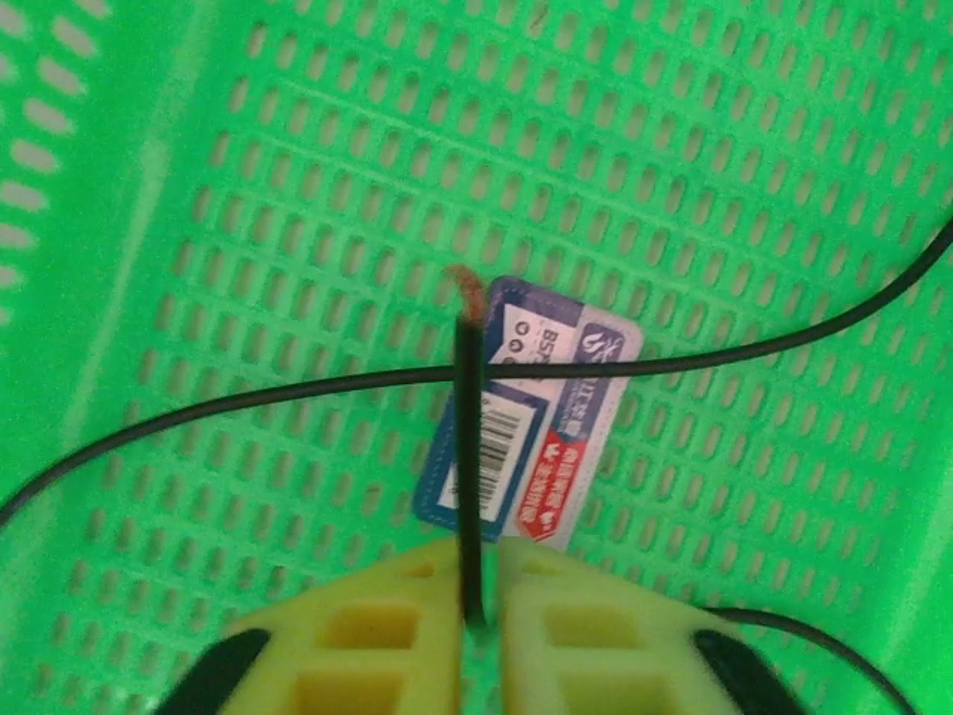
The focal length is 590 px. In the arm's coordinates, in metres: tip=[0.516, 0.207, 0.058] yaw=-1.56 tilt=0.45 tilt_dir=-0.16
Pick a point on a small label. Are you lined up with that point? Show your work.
Small label: at (544, 435)
Going straight down, the gripper lands at: (469, 512)
Error right in the picture ≈ 0.016 m
Error up in the picture ≈ 0.016 m
Picture right, in the arm's axes = (cos(yaw), sin(yaw)) = (cos(-1.56), sin(-1.56)) = (0.011, -1.000)
Picture up, in the arm's axes = (-sin(yaw), cos(yaw)) = (1.000, 0.011)
Move = error right × picture right + error up × picture up = 0.016 × (0.011, -1.000) + 0.016 × (1.000, 0.011) = (0.016, -0.016) m
Target = tip + move = (0.516, 0.207) + (0.016, -0.016) = (0.532, 0.191) m
Distance to move = √(0.016² + (-0.016)²) = 0.023 m
Lined up (within 0.02 m)? 0.023 ≥ 0.02, so no
